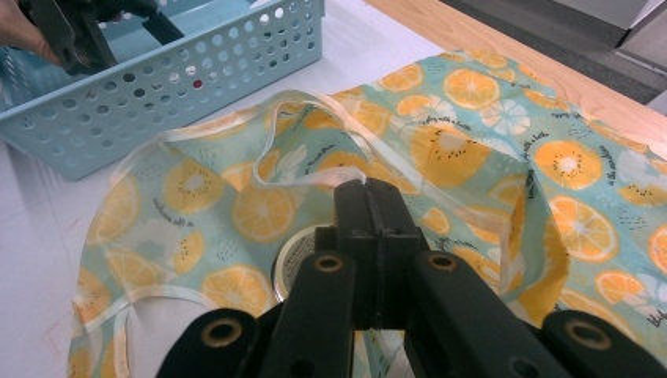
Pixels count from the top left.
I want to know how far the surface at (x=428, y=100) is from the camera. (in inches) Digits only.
12.4
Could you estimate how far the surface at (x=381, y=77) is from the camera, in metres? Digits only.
0.347
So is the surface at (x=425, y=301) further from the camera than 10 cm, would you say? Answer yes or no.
no
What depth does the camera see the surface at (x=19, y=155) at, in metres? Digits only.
0.316
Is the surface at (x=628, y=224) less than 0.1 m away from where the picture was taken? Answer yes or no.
no
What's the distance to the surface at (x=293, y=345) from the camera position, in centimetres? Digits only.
5.1
